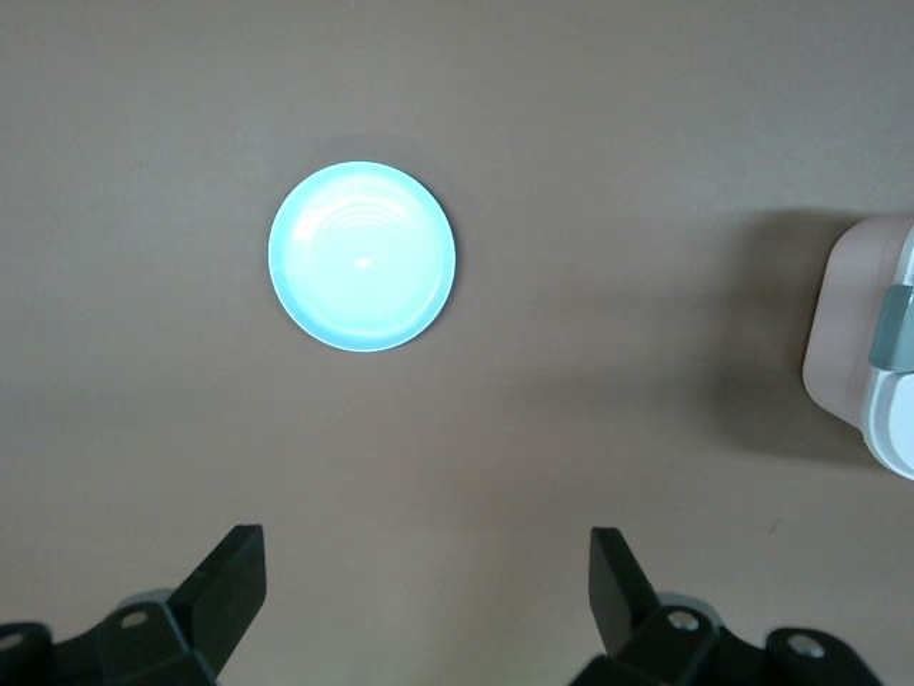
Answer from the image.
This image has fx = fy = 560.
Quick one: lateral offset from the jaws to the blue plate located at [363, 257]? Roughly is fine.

left by 0.09 m

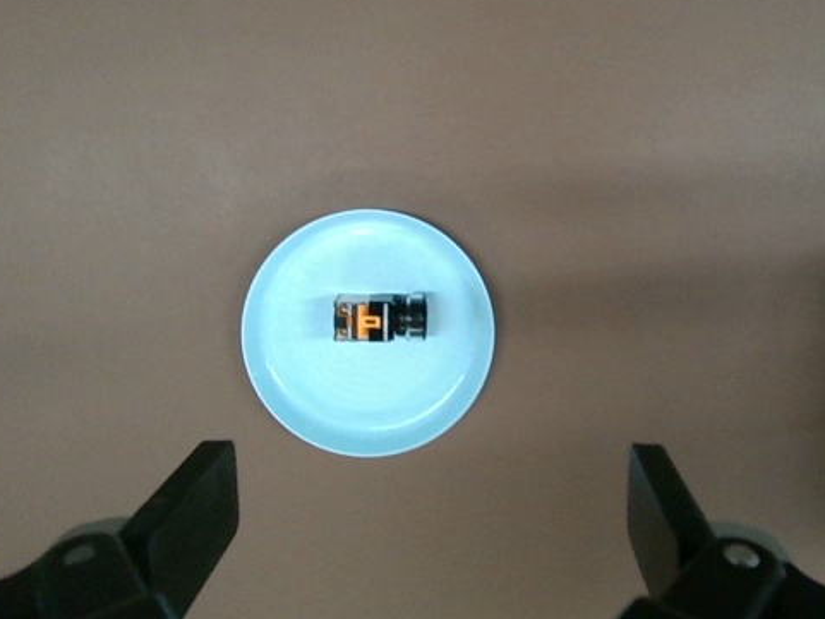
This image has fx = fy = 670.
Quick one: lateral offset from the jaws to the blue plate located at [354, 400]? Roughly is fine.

left by 0.08 m

